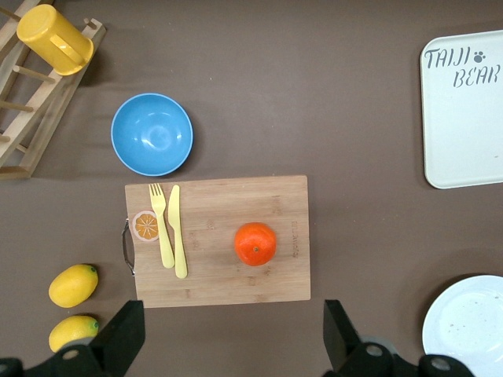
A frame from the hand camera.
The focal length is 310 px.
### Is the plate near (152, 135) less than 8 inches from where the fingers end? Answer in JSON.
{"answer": false}

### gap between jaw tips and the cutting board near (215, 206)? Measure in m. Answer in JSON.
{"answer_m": 0.394}

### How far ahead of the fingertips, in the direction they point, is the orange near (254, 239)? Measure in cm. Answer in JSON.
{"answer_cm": 33.8}

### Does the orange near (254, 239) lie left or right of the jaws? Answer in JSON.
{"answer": "right"}

